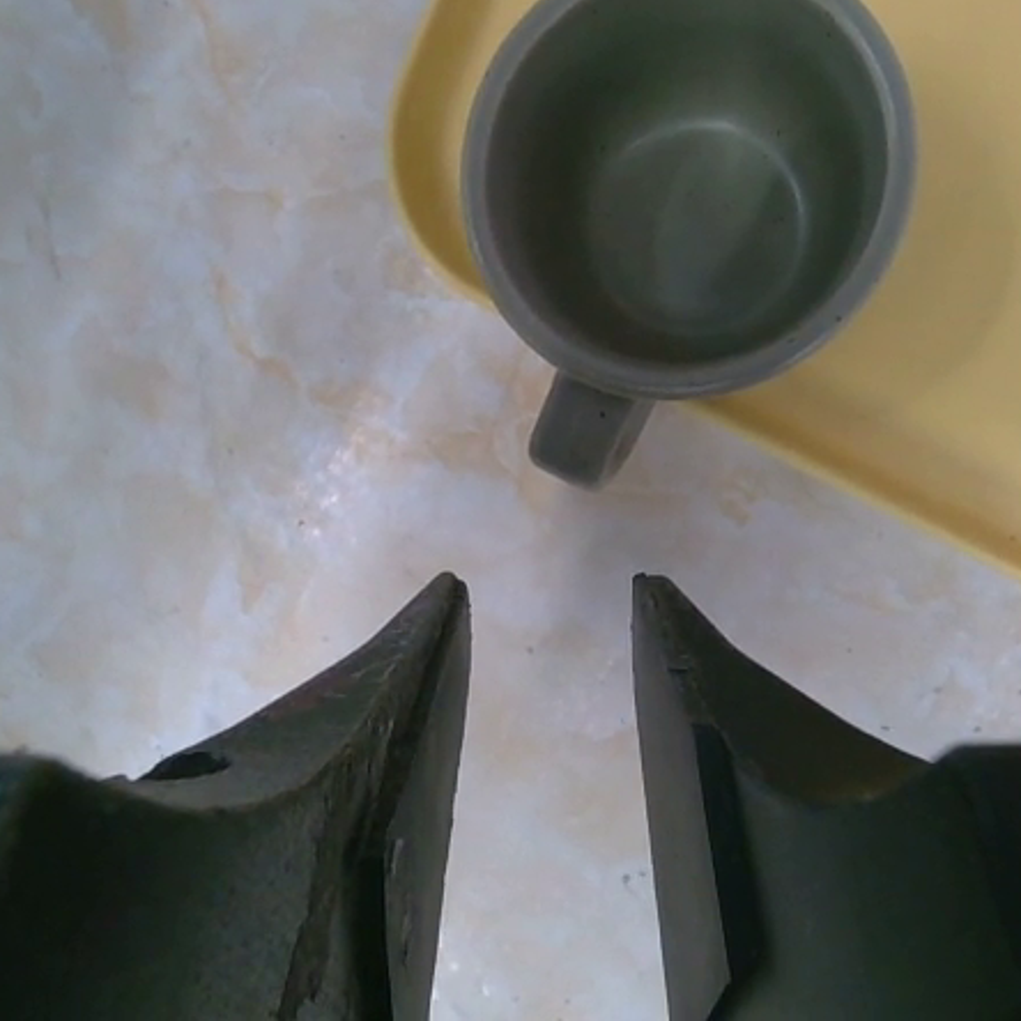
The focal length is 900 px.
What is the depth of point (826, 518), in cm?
18.7
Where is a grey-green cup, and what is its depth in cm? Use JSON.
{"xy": [686, 175], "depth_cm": 17.7}
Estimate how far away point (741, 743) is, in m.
0.082
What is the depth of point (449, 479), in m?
0.205
